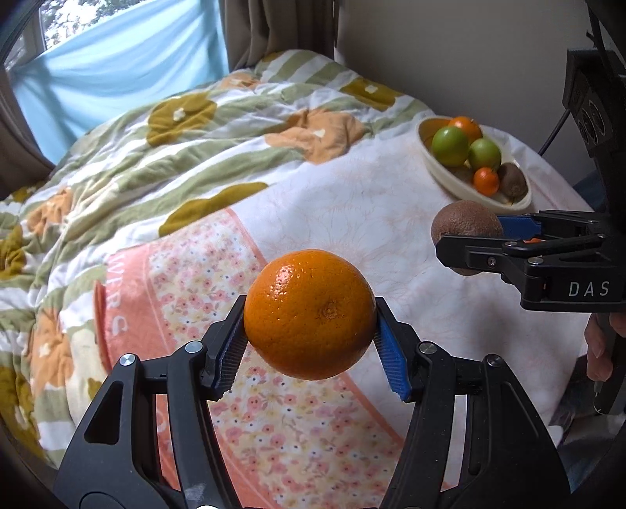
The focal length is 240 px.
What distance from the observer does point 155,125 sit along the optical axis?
0.610 metres

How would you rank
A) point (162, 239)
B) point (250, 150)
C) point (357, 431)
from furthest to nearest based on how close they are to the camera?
point (250, 150), point (162, 239), point (357, 431)

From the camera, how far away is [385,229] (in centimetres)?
22.5

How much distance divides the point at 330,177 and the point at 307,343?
0.707 ft

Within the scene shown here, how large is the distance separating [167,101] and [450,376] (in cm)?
96.4

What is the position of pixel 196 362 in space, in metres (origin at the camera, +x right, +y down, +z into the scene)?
(-0.039, 0.041, 0.066)

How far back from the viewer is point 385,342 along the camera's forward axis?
3.40 inches

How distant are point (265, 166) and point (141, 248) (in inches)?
14.17

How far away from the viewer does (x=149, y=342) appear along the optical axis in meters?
0.156

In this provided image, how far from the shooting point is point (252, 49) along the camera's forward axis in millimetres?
811

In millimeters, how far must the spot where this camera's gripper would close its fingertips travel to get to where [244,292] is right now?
79

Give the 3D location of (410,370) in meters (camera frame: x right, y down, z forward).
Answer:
(0.032, 0.043, 0.066)

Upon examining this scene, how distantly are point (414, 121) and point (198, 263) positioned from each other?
0.698m

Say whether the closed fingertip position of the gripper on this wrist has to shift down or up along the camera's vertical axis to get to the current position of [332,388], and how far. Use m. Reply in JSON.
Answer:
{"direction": "down", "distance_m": 0.072}

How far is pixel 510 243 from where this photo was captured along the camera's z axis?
8.6 centimetres

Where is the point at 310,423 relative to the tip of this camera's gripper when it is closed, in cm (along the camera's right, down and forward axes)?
(0.0, 9.4, 0.3)

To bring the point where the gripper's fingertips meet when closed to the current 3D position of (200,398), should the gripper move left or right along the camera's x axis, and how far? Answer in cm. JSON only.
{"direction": "left", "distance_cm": 3.2}

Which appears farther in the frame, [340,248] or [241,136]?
[241,136]

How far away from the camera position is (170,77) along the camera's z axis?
860 mm

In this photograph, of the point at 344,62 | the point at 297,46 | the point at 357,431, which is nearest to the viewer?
the point at 357,431

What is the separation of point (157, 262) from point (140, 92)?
1.204 meters

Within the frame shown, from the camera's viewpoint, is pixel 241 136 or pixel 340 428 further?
pixel 241 136

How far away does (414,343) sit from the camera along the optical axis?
77 millimetres

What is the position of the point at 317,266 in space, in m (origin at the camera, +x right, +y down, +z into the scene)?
(0.002, 0.010, 0.091)

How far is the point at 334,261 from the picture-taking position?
9.6 centimetres

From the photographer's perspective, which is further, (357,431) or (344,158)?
(344,158)

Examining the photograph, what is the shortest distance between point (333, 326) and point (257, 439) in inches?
5.06
